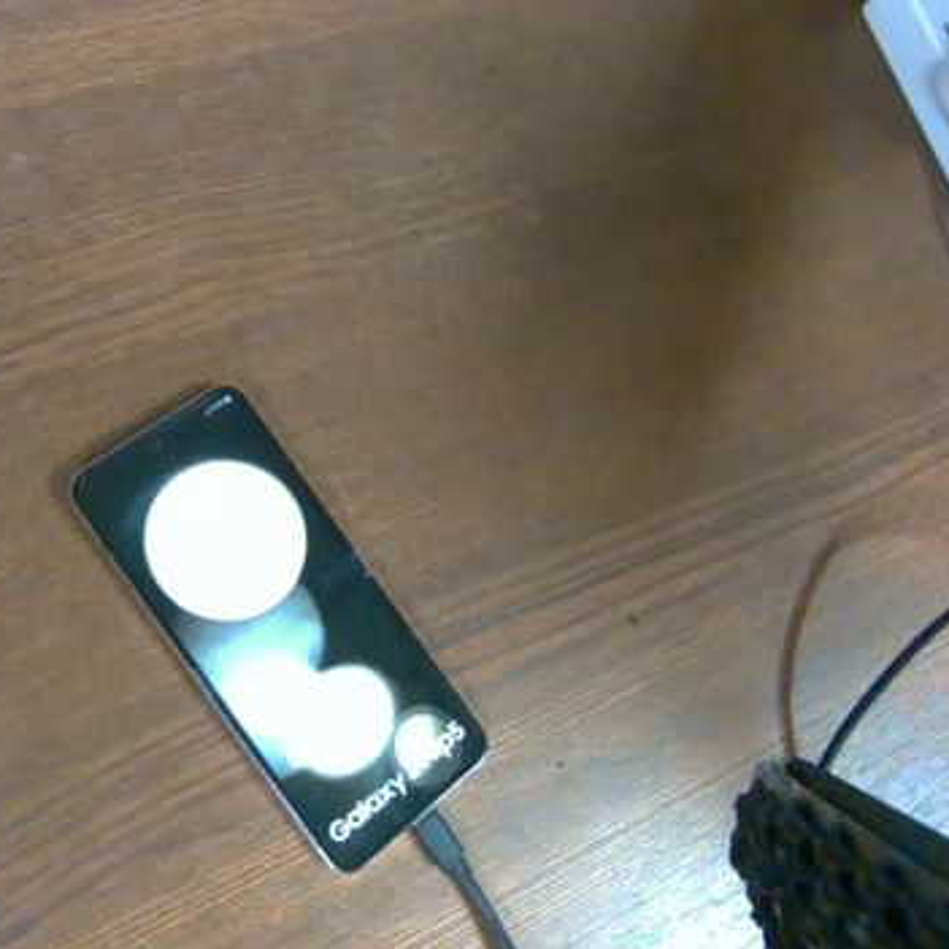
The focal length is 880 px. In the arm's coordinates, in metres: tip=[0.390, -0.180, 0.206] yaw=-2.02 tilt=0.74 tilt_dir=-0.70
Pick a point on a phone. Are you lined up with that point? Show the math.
Phone: at (342, 707)
Where the gripper would land if lowered vertically: (207, 745)
Error right in the picture: about 0.047 m
Error up in the picture: about 0.014 m
Picture right, in the arm's axes = (cos(yaw), sin(yaw)) = (cos(-2.02), sin(-2.02)) = (-0.434, -0.901)
Picture up, in the arm's axes = (-sin(yaw), cos(yaw)) = (0.901, -0.434)
Move = error right * picture right + error up * picture up = 0.047 * (-0.434, -0.901) + 0.014 * (0.901, -0.434) = (-0.008, -0.048) m
Goal = tip + move = (0.390, -0.180) + (-0.008, -0.048) = (0.382, -0.228) m
Distance to move = sqrt((-0.008)^2 + (-0.048)^2) = 0.049 m
Lined up (within 0.02 m)? 0.049 >= 0.02, so no
